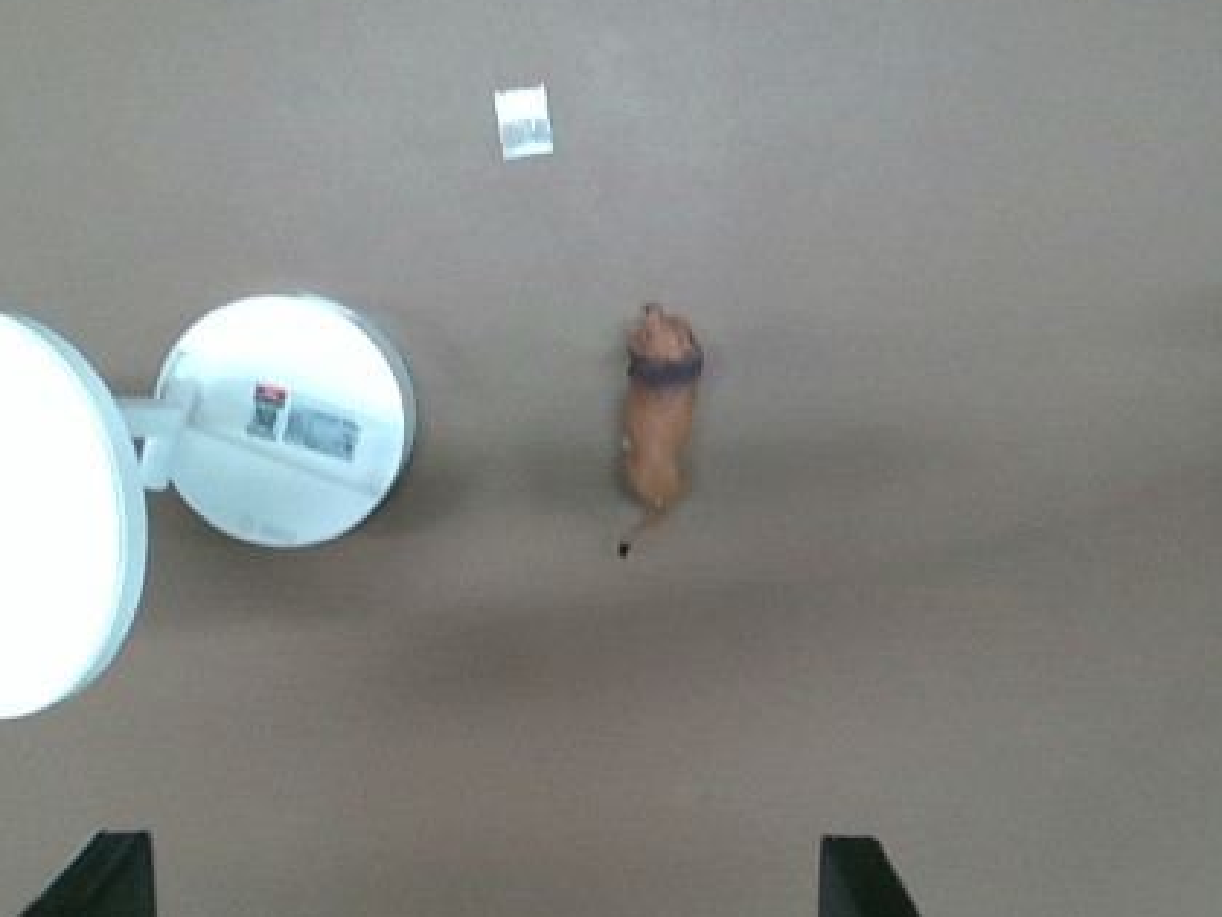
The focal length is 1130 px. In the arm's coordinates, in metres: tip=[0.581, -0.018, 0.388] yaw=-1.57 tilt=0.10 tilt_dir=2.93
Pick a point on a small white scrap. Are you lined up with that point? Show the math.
Small white scrap: pixel (525, 123)
Spot straight below the gripper: (557, 412)
Gap right in the image: about -0.013 m
Gap up in the image: about 0.137 m
Image right, in the arm's axes = (cos(yaw), sin(yaw)) = (cos(-1.57), sin(-1.57)) = (0.001, -1.000)
Image up, in the arm's axes = (-sin(yaw), cos(yaw)) = (1.000, 0.001)
Move = gap right * image right + gap up * image up = -0.013 * (0.001, -1.000) + 0.137 * (1.000, 0.001) = (0.137, 0.013) m
New position = tip + move = (0.581, -0.018) + (0.137, 0.013) = (0.718, -0.005) m
Distance to move = sqrt(0.137^2 + 0.013^2) = 0.138 m
Lined up (within 0.02 m)? 0.138 >= 0.02, so no
